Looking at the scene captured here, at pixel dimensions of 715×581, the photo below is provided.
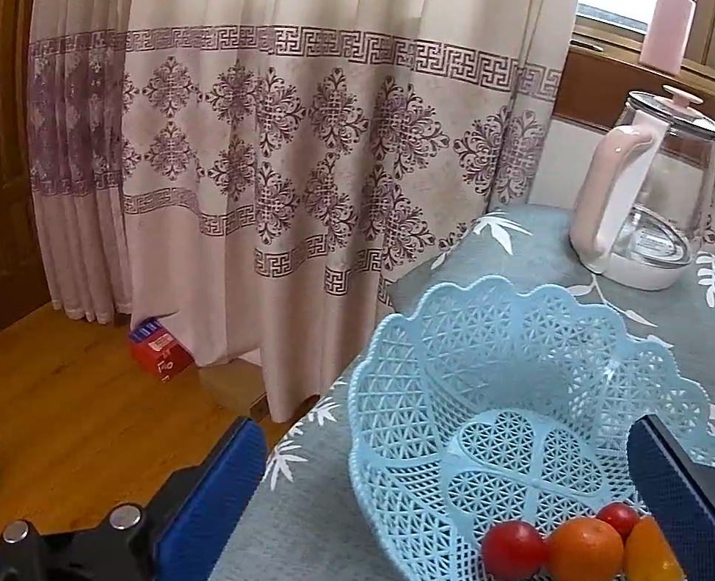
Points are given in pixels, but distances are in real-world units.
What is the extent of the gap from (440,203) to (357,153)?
0.504 feet

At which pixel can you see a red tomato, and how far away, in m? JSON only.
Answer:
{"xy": [514, 550], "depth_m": 0.164}

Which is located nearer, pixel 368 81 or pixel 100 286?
pixel 368 81

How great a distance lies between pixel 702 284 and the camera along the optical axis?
1.354ft

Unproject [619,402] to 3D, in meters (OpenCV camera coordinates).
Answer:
(0.163, 0.072, 0.244)

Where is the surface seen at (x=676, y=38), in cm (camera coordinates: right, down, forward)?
(43.5, -37.2, 45.2)

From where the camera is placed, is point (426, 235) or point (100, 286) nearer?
point (426, 235)

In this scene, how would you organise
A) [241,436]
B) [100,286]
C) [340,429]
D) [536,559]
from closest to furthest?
[241,436] < [536,559] < [340,429] < [100,286]

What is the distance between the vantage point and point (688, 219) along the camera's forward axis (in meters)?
0.395

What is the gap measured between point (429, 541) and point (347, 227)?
623 mm

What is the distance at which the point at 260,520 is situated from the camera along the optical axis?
0.197 meters

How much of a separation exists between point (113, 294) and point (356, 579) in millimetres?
1423

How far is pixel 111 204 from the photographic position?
1.172m

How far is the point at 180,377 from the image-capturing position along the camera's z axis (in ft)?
4.026

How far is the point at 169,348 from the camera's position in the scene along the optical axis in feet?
3.956

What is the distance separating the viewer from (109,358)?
1256 millimetres

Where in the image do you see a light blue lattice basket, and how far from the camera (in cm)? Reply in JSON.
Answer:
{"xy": [522, 372], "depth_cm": 26.4}

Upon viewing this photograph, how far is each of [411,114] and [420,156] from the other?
66mm

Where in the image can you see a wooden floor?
(8, 402)

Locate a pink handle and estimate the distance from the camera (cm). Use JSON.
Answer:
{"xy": [598, 198], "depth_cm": 34.9}

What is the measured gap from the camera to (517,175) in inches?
24.85
